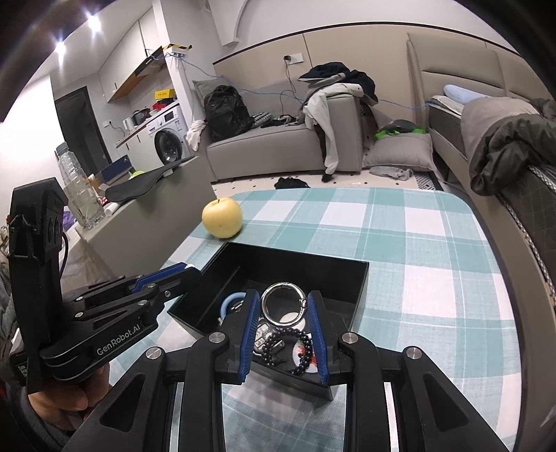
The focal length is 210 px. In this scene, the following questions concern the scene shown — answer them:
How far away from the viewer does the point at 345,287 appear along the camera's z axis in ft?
0.718

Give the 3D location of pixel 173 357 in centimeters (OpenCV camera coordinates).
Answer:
(-4.4, 4.6, 6.8)

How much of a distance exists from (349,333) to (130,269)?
1.504 feet

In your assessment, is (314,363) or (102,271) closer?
(314,363)

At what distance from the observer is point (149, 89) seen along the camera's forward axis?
1932 mm

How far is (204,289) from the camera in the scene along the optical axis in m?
0.233

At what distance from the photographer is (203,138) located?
148.1 centimetres

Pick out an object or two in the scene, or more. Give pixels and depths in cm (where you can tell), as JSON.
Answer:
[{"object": "dark bead bracelet", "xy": [298, 342]}, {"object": "yellow apple", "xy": [222, 217], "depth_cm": 35.8}, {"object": "blue ring", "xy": [230, 299]}, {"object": "black open box", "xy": [298, 264], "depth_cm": 22.8}, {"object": "silver metal ring", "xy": [283, 307]}]

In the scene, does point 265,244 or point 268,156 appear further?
point 268,156

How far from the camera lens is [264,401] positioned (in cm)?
16.6

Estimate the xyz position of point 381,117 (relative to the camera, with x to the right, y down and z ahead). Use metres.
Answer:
(0.809, -1.031, 1.440)

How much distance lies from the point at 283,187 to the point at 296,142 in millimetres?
305

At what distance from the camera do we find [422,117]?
1.182 m

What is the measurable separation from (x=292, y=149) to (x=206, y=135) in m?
0.745

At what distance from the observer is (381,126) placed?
1.476 m

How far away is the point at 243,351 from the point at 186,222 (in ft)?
1.577

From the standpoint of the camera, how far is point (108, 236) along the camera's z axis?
320 mm

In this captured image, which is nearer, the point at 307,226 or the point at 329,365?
the point at 329,365
